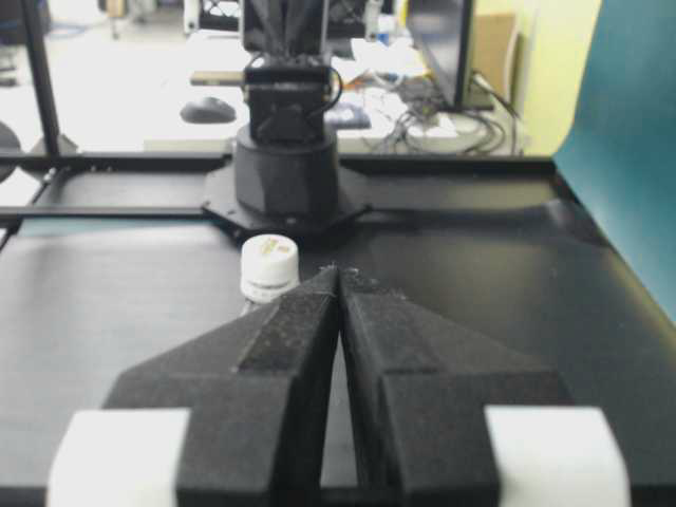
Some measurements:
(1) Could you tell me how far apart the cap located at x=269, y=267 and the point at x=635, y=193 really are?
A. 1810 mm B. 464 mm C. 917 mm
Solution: B.
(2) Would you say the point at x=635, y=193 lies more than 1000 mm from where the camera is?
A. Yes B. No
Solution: B.
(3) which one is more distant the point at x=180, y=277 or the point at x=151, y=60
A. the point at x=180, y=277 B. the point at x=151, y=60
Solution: B.
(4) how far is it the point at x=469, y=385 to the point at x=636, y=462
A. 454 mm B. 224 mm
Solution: A.
